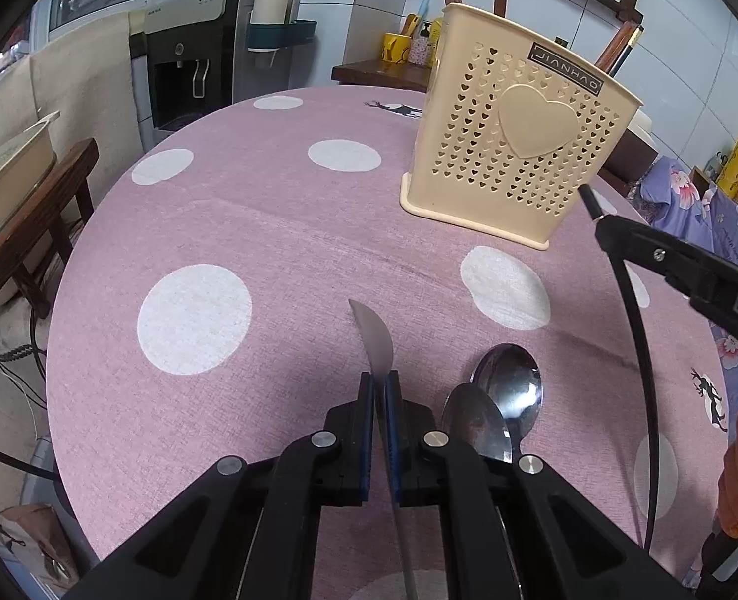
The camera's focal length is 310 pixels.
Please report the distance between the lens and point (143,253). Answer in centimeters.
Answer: 15.8
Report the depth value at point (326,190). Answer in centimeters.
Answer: 22.1
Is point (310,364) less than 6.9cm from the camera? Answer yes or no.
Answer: no
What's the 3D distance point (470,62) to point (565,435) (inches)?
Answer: 8.4
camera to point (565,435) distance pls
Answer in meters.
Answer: 0.128
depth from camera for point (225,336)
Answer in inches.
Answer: 5.4
